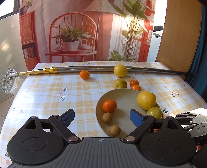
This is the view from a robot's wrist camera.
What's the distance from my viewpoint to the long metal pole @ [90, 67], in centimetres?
42.4 centimetres
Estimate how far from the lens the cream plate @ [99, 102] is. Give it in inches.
10.3 inches
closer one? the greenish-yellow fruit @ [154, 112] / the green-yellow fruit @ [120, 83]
The greenish-yellow fruit
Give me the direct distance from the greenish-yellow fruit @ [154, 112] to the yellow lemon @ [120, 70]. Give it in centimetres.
22.7 centimetres
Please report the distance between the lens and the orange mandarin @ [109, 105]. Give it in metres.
0.241 metres
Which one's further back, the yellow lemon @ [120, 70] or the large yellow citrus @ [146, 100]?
The yellow lemon
